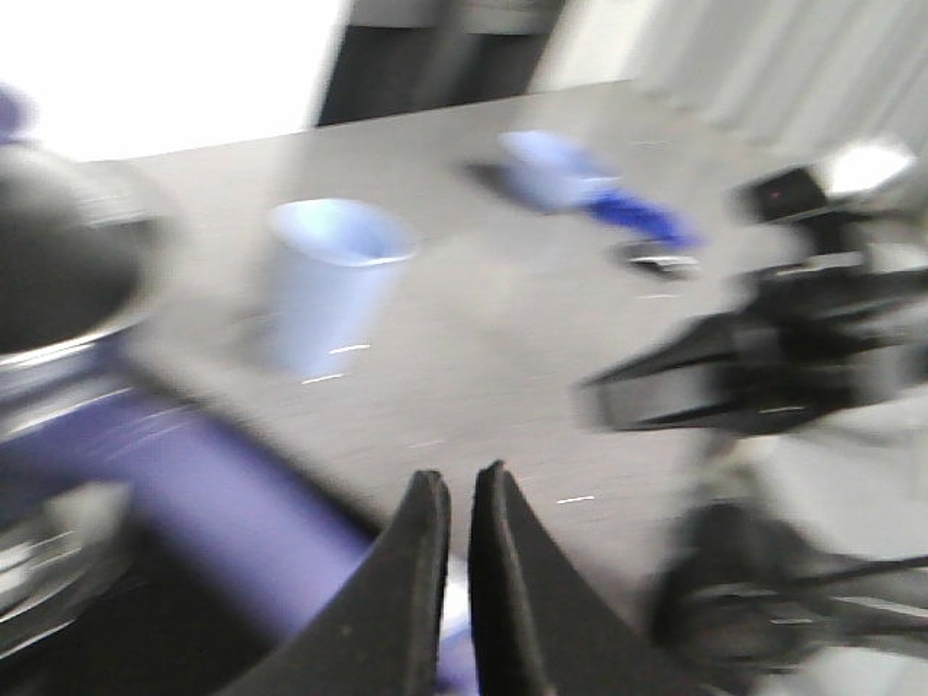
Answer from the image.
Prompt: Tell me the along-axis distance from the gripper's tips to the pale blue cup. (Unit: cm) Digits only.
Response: 34.8

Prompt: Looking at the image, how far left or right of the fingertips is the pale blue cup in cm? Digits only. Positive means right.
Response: -8.4

